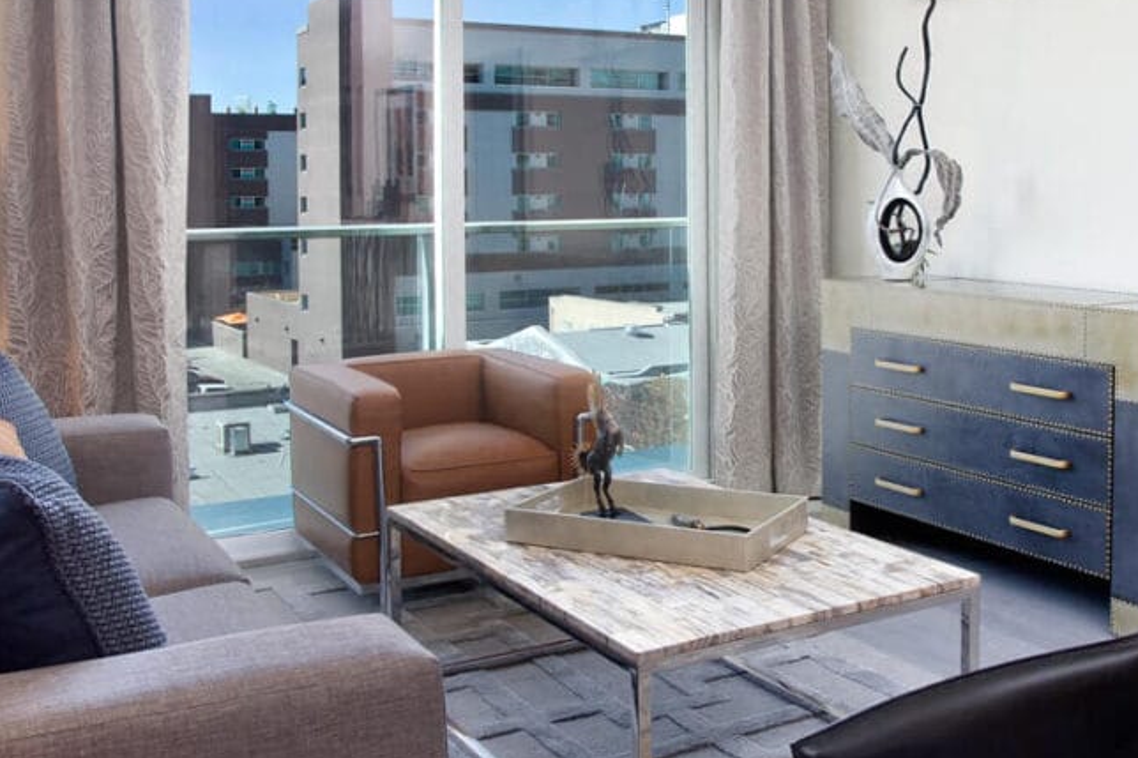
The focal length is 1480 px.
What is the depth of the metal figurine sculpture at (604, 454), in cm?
317.4
